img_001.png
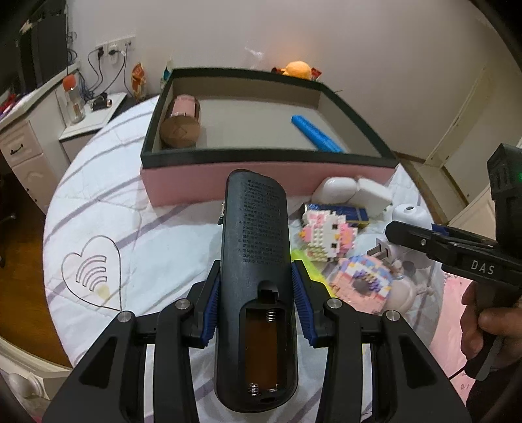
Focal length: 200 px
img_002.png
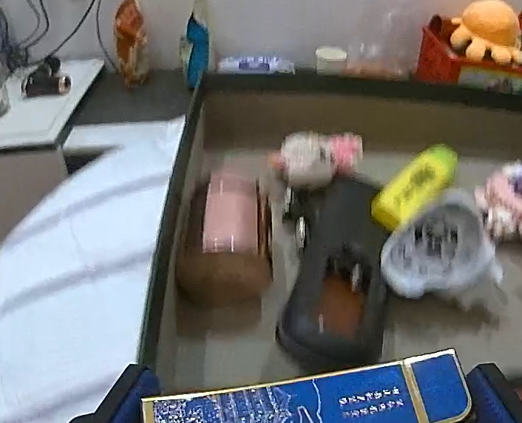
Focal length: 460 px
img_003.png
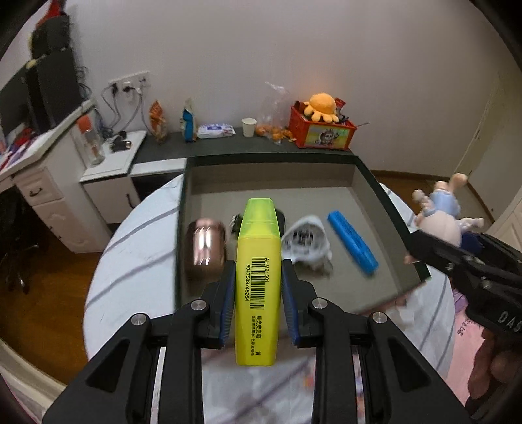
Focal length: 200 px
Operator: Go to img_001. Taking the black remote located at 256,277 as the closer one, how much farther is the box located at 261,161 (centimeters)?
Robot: 6.2 centimeters
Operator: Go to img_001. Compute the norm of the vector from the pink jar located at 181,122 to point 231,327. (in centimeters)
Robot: 19.2 centimeters
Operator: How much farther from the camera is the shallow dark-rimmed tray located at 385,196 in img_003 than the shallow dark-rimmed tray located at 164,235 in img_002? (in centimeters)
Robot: 5.7 centimeters
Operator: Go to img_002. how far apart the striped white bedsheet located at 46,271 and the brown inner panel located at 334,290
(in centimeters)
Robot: 16.4 centimeters
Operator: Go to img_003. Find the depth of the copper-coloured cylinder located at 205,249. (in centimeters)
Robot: 18.9 centimeters
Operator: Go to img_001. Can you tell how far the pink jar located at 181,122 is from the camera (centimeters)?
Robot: 18.4 centimeters
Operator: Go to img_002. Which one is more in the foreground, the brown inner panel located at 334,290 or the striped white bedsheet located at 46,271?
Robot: The brown inner panel
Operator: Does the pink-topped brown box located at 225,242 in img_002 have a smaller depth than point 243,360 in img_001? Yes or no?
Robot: No
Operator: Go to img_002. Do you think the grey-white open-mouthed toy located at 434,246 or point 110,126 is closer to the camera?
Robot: The grey-white open-mouthed toy located at 434,246
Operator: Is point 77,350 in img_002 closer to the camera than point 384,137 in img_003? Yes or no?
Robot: Yes
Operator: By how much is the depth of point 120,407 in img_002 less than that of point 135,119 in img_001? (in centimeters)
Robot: 14.8 centimeters
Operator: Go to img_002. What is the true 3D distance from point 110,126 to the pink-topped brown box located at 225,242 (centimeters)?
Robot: 83.5 centimeters
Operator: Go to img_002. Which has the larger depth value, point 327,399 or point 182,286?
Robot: Point 182,286
